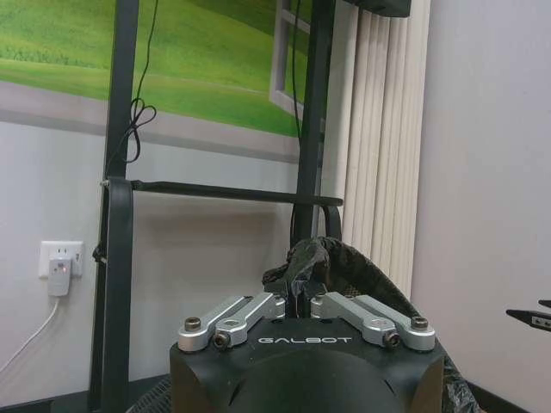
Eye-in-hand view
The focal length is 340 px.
Q: I want to know how far the point at <245, 174> is from the camera.
[A] 49 centimetres [B] 102 centimetres
A: B
Q: How far is the point at <145, 134> from the point at <195, 58>?
[A] 16 centimetres [B] 25 centimetres
A: B
Q: In this picture, how far from the camera is the point at <195, 58>?
[A] 92 centimetres [B] 198 centimetres [C] 43 centimetres
A: A
Q: How far into the scene is the point at <59, 55>, counting from the camera?
[A] 43 centimetres [B] 76 centimetres
A: B
Q: Which of these two is further from the camera: the point at <498, 263>, the point at <145, 134>?
[A] the point at <498, 263> [B] the point at <145, 134>
A: A
Q: Of the two, the point at <81, 212> and the point at <175, 330>, which is closest to the camera?
[A] the point at <81, 212> [B] the point at <175, 330>
A: A
